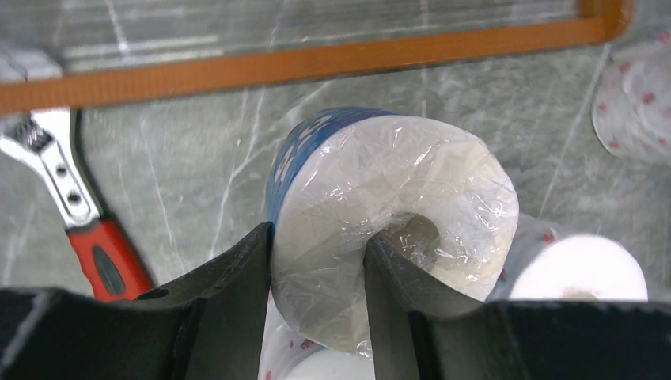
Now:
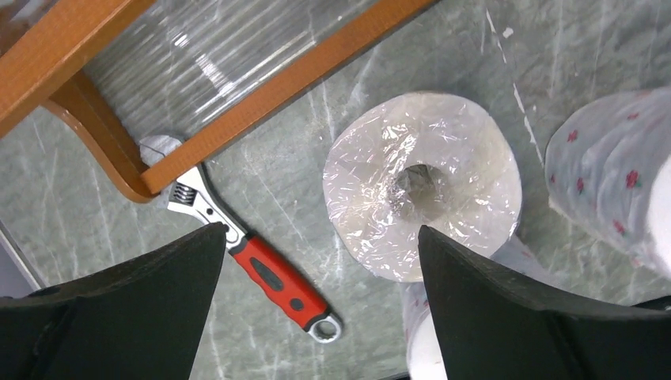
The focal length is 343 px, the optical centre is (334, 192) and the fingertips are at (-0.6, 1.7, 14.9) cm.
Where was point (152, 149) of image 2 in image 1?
[9, 62]
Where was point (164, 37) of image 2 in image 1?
out of view
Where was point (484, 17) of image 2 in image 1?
[420, 103]
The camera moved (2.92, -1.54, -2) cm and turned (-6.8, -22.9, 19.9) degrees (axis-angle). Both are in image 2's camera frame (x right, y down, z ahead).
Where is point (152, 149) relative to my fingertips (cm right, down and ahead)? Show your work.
Match in image 1: (9, 62)
Lens distortion: small
Without the rotation = (9, 62) rotated by (6.8, 22.9, -19.9) degrees = (175, 127)
Disparity in x = 175 - 152 = 23 px
Pixels from centre = 175 - 334 = -159 px
Depth = (focal length * move right - pixels from centre * move ahead) / disparity = (343 * 2.92 - (-159) * (-2)) / 23 = (1001.56 - 318) / 23 = 683.56 / 23 = 29.7 cm
Right of the camera = (x - centre x) * depth / focal length = (152 - 334) * 29.7 / 343 = -15.8 cm
Down from the camera = (y - centre y) * depth / focal length = (149 - 192) * 29.7 / 343 = -3.7 cm
From the fingertips = (right, down, depth) - fingertips = (-15.8, -3.7, 29.7) - (-0.6, 1.7, 14.9) = (-15.2, -5.4, 14.8) cm
Between the fingers? no
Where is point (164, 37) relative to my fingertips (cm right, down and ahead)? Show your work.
Match in image 1: out of view, so can't triangulate
Estimated depth ≈ 28.8 cm
Right of the camera ≈ -14.4 cm
Down from the camera ≈ -13.1 cm
From the fingertips = (right, down, depth) - fingertips = (-14.4, -13.1, 28.8) - (-0.6, 1.7, 14.9) = (-13.8, -14.8, 13.9) cm
Between the fingers? no
